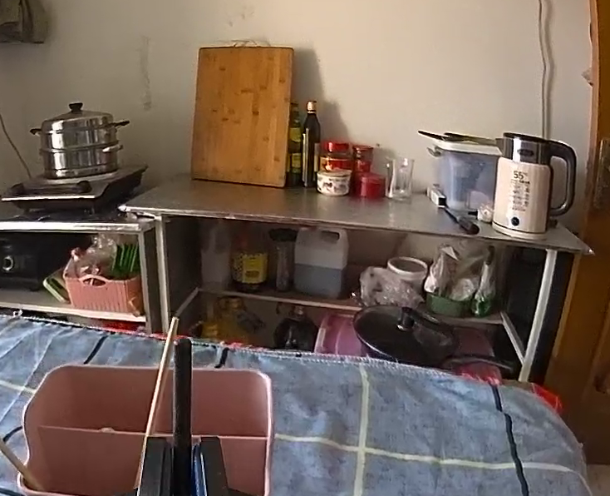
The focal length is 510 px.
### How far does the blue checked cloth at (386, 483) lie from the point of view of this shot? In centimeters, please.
40.8 centimeters

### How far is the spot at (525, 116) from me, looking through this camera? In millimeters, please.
1483 millimeters

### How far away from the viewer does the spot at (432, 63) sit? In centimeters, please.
147.6 centimeters

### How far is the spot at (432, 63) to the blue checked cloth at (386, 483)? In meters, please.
1.354 meters

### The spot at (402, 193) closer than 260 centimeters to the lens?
yes

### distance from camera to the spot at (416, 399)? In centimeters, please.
52.9 centimeters

